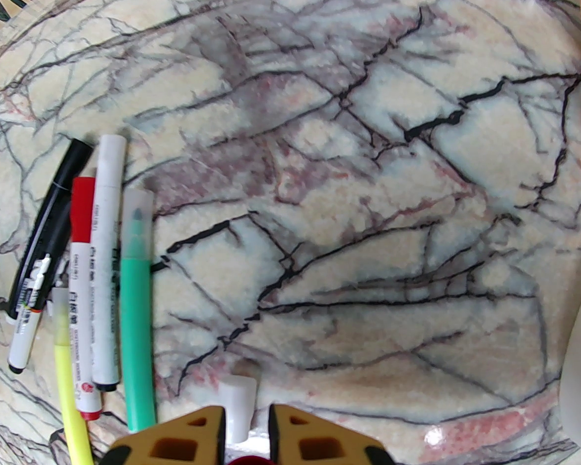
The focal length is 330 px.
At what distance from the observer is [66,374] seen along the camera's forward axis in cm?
14.7

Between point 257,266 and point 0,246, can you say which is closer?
point 257,266

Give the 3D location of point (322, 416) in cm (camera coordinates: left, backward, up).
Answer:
(-1.7, -13.2, -8.2)

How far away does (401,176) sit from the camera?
0.140m

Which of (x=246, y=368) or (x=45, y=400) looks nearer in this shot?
(x=246, y=368)

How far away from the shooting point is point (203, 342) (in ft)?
0.482

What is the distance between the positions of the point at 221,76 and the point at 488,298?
0.175m

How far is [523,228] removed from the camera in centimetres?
12.5

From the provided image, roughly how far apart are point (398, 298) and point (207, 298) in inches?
3.40

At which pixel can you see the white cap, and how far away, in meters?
(235, 397), 0.127 meters

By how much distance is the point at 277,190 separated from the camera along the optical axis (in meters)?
0.150

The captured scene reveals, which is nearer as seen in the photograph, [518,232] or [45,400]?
[518,232]

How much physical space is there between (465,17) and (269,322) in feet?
0.671

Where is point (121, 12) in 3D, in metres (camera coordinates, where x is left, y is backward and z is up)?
(0.132, -0.199, 0.183)

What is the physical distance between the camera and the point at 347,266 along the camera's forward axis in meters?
0.140

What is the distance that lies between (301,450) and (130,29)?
0.882 ft

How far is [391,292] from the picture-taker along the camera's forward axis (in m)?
0.134

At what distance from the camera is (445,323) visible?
5.02 inches
